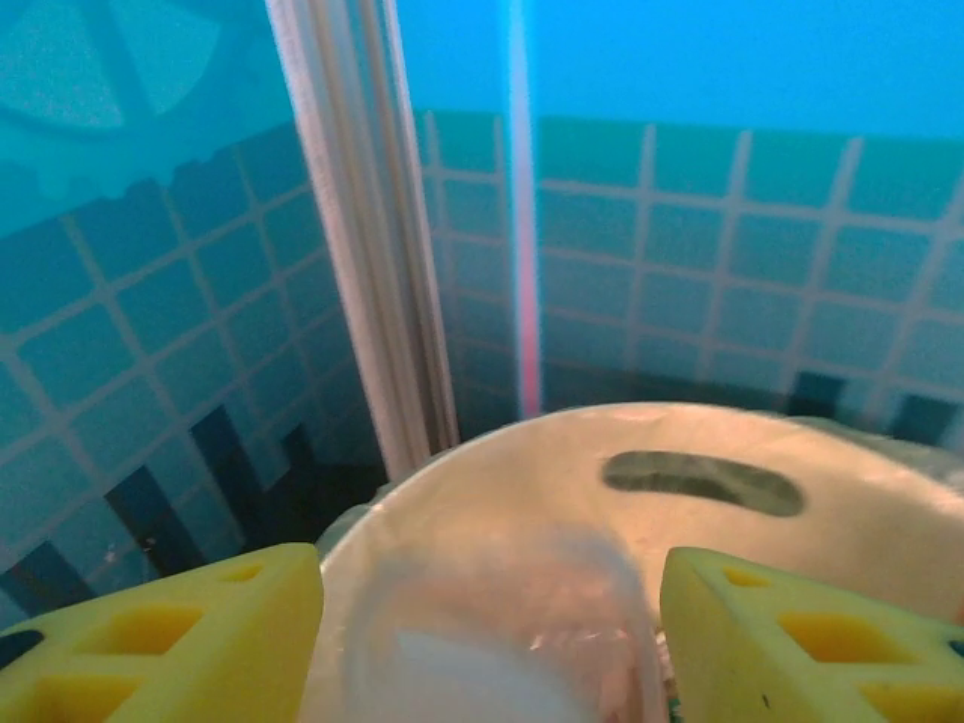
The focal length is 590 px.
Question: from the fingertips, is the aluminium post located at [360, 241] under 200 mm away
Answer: no

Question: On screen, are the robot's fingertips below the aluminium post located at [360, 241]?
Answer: yes

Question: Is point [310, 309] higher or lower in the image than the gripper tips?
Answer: higher

